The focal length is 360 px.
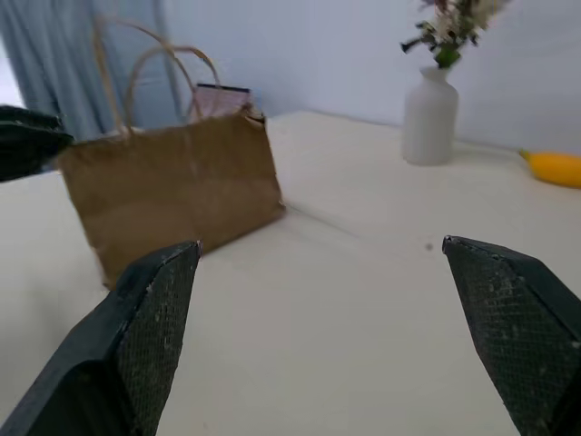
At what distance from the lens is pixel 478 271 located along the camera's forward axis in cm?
8.4

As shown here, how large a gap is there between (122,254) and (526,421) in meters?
0.312

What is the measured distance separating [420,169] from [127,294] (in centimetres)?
53.8

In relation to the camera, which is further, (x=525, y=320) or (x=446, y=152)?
(x=446, y=152)

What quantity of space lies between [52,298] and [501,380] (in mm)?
353

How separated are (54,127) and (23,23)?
1.186m

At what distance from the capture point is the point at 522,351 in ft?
0.226

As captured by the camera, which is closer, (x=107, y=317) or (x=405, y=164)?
(x=107, y=317)

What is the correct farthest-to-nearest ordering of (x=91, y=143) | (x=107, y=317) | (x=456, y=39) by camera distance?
1. (x=456, y=39)
2. (x=91, y=143)
3. (x=107, y=317)

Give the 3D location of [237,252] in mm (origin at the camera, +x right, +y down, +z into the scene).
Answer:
(-46, 39, 369)

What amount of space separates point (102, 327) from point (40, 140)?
0.261 m

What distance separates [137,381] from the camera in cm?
6.4

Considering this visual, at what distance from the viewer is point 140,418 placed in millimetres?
64

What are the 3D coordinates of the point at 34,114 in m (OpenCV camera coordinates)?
(-0.188, -0.076, 0.270)

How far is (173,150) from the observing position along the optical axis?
349 millimetres

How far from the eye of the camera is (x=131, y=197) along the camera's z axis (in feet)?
1.068

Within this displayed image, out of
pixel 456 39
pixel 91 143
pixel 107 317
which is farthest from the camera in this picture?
pixel 456 39

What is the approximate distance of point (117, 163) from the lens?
12.62 inches

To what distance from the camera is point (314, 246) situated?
37.5cm

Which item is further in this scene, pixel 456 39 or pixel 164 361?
pixel 456 39

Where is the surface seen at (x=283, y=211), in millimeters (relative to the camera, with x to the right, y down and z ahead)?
(2, -4, 421)

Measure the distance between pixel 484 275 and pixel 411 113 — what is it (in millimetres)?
517

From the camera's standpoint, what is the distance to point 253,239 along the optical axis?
391 millimetres
